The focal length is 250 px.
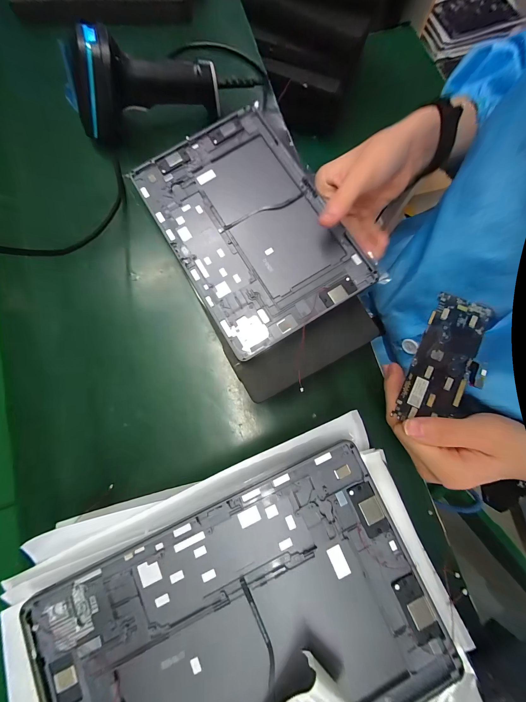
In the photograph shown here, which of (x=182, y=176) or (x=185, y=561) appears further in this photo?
(x=182, y=176)

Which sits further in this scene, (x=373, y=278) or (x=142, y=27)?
(x=142, y=27)

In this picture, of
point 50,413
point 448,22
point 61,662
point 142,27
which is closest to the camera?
point 61,662

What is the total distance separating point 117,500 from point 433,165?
485 mm

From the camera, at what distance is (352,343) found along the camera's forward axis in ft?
0.882

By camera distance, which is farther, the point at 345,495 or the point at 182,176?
the point at 182,176

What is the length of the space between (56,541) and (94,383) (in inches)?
5.46

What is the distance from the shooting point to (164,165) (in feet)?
0.948

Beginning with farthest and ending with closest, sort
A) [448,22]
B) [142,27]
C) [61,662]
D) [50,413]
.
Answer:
[448,22] → [142,27] → [50,413] → [61,662]

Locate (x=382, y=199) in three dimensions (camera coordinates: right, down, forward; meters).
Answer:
(0.133, -0.169, 0.282)

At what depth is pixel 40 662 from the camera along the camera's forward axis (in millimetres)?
166

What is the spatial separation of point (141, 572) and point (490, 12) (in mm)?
1724

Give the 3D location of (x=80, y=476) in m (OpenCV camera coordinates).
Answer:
(-0.181, 0.124, 0.250)

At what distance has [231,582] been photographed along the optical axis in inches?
7.17

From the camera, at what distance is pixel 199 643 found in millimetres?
175

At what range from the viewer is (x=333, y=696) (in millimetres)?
154

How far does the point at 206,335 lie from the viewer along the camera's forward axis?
11.18 inches

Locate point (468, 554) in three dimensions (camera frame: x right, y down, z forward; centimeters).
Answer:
(41.1, 40.7, 50.6)

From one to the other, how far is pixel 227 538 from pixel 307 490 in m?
0.070

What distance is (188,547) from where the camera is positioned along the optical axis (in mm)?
185

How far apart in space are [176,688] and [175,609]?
41 millimetres

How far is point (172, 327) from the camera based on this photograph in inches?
11.15

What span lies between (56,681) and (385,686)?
218 millimetres
